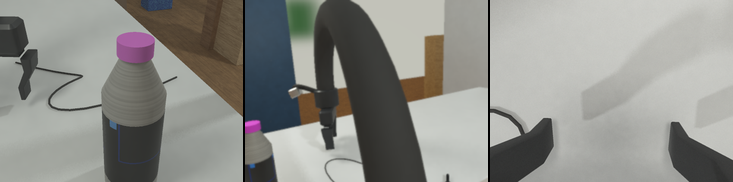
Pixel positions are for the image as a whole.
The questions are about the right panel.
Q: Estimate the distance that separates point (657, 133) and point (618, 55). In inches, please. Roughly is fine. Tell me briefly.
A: The estimated distance from point (618, 55) to point (657, 133) is 3 inches.
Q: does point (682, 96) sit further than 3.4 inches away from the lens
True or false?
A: true
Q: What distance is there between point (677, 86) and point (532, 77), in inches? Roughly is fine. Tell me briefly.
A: The estimated distance from point (532, 77) to point (677, 86) is 4 inches.
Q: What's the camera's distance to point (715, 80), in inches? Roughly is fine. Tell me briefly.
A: Along the camera's viewing axis, point (715, 80) is 6 inches out.
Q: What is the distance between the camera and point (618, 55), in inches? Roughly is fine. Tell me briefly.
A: From where the picture was taken, point (618, 55) is about 6 inches away.
